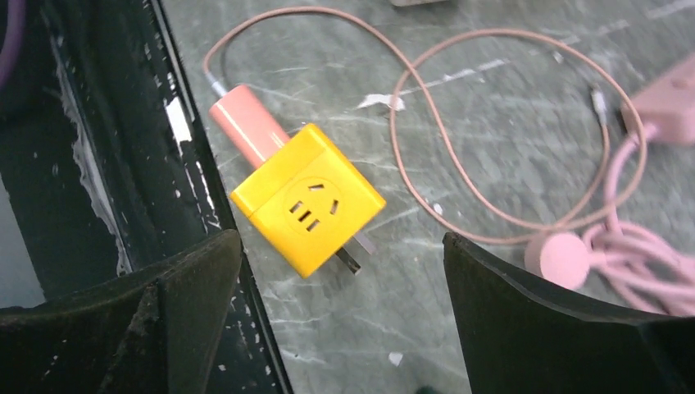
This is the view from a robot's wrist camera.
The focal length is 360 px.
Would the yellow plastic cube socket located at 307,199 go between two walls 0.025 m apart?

No

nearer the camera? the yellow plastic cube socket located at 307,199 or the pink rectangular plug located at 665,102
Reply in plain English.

Measured from the camera, the closer of the yellow plastic cube socket located at 307,199 and the pink rectangular plug located at 665,102 is the yellow plastic cube socket.

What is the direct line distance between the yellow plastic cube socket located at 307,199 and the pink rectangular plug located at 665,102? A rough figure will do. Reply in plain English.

The yellow plastic cube socket located at 307,199 and the pink rectangular plug located at 665,102 are 0.24 m apart.

